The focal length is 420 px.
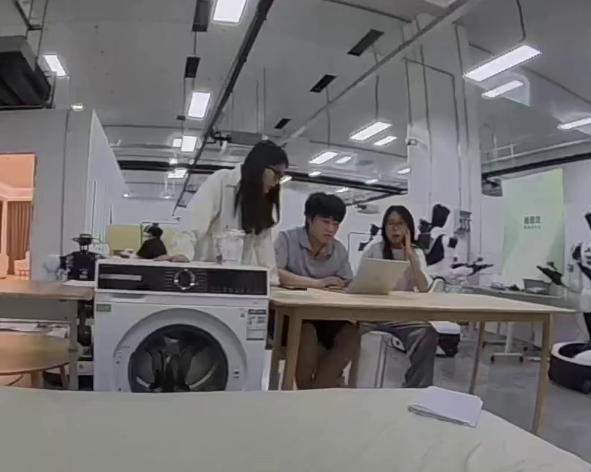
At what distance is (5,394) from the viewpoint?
0.671 meters

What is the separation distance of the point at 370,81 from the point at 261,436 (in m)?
8.298

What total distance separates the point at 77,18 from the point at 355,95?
17.936 feet

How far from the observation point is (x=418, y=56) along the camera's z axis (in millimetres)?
6904

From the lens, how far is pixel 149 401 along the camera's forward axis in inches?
30.35

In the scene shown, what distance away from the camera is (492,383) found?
331.9 cm

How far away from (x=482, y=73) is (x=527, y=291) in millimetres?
2683

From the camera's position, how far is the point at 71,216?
5.568 metres

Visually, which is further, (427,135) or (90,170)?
(427,135)

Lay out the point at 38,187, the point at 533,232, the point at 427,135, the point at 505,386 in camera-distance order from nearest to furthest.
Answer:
the point at 505,386 → the point at 533,232 → the point at 38,187 → the point at 427,135

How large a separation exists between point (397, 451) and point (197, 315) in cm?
84.6

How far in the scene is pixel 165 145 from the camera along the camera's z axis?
8.207 m

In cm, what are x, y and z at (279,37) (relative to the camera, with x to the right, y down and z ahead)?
(-12.7, -378.2, 756.9)

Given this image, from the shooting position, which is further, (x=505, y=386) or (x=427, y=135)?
(x=427, y=135)

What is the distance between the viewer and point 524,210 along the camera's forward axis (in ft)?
16.003

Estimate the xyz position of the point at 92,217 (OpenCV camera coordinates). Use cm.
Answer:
(-317.1, -36.4, 608.2)

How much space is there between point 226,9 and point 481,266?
12.023 ft

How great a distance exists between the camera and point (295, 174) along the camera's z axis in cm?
887.3

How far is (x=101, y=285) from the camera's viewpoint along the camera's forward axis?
121.8 cm

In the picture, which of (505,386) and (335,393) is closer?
(335,393)

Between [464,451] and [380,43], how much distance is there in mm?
8306

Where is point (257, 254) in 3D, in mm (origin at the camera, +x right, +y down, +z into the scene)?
(-184, 92, 2078)

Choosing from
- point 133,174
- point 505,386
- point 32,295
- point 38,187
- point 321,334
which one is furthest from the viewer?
point 133,174
